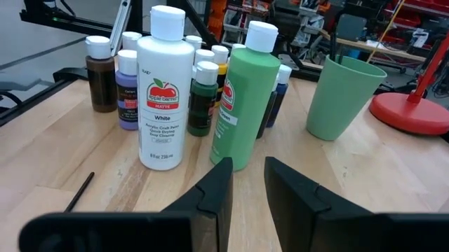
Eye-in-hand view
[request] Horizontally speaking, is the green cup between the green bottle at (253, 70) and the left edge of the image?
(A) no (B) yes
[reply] A
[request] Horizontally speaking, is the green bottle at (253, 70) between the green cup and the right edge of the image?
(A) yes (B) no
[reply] B
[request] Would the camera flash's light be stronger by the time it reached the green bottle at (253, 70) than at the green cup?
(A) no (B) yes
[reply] B
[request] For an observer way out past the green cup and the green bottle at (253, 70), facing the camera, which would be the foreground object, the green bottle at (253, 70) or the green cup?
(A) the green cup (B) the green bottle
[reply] A
